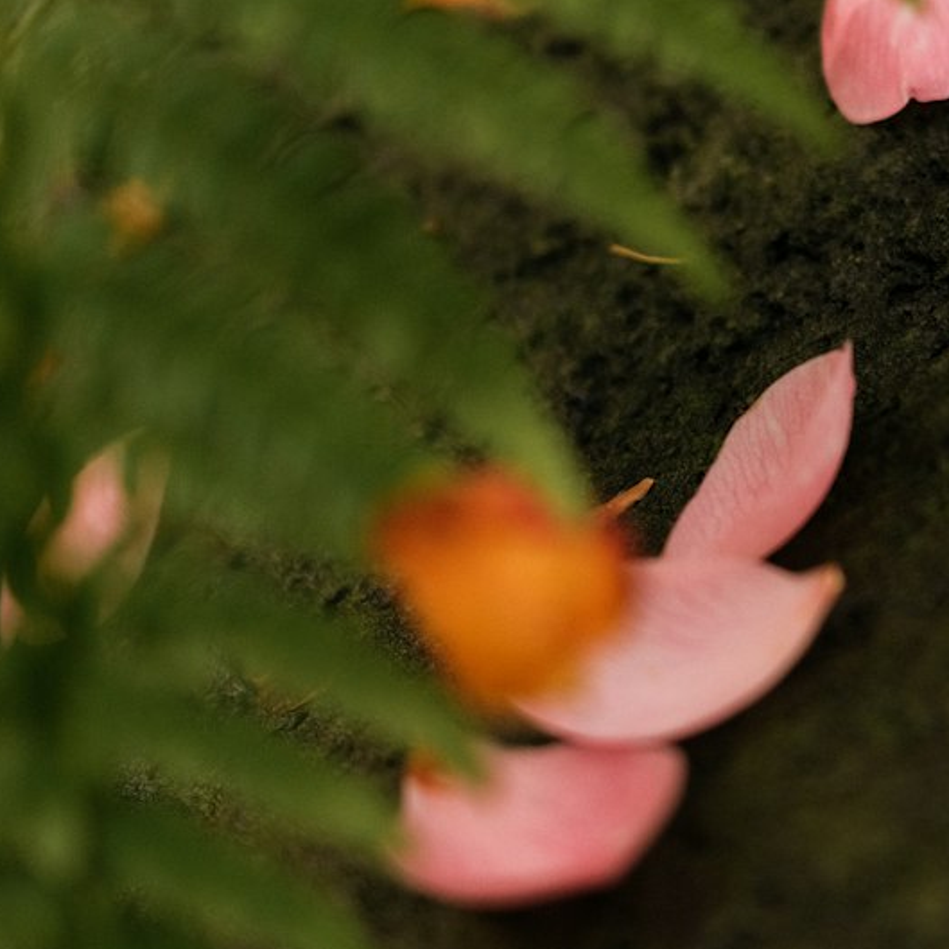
> What's the camera depth reading for the pink petal near (691, 650), in millimetres?
177
> Judging by depth only, is pixel (661, 347) nearer to the viewer than pixel (555, 829)?
No.
> Find how much deeper pixel (786, 182) is than the small orange leaf bit near (503, 582) in this image. Give it in millimetres.
47
> Is pixel (910, 298) out past 500 mm from the camera?
No.
> How far do you reckon the pink petal near (691, 650) is from pixel (910, 298), in millimetres?
34
> What's the length of the vector from the small orange leaf bit near (503, 582) to pixel (555, 829), in millimetres?
15
